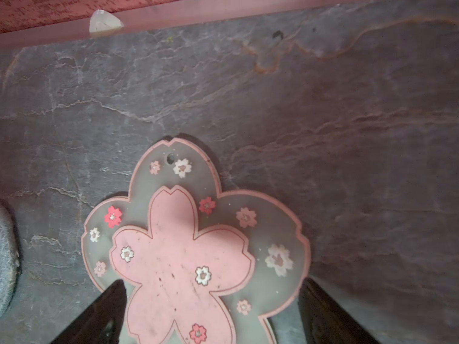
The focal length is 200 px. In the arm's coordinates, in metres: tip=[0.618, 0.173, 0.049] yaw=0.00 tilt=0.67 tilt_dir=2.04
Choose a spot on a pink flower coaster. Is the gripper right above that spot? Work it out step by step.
Pink flower coaster: at (193, 261)
Going straight down, the gripper lands at: (225, 276)
Error right in the image: about -0.020 m
Error up in the image: about 0.006 m
Image right, in the arm's axes = (cos(yaw), sin(yaw)) = (cos(0.00), sin(0.00)) = (1.000, 0.000)
Image up, in the arm's axes = (-sin(yaw), cos(yaw)) = (0.000, 1.000)
Move = error right * image right + error up * image up = -0.020 * (1.000, 0.000) + 0.006 * (0.000, 1.000) = (-0.020, 0.006) m
New position = tip + move = (0.618, 0.173) + (-0.020, 0.006) = (0.598, 0.179) m
Distance to move = sqrt((-0.020)^2 + 0.006^2) = 0.021 m
Lined up (within 0.02 m)? 0.021 >= 0.02, so no
